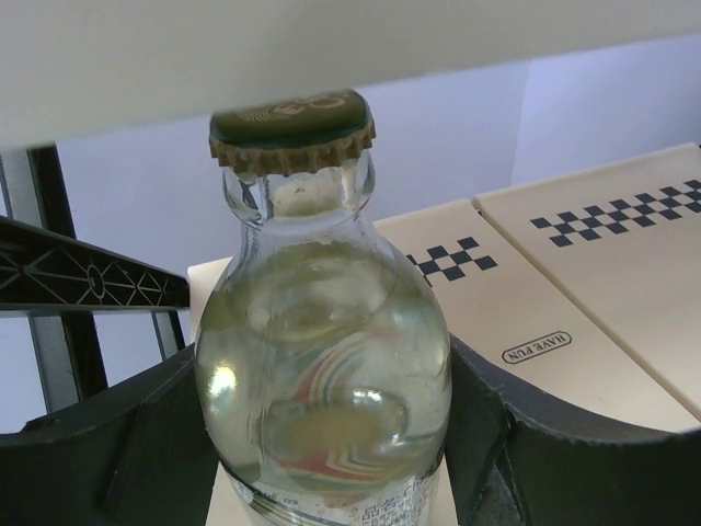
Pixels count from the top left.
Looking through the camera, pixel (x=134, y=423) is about 8.0 cm away.
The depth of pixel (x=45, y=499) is 5.7 cm.
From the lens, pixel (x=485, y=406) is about 9.2 cm away.
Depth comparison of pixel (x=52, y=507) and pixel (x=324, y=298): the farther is pixel (x=324, y=298).
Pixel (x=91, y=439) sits 6.7 cm from the camera.
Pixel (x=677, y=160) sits 38.0 cm from the camera.
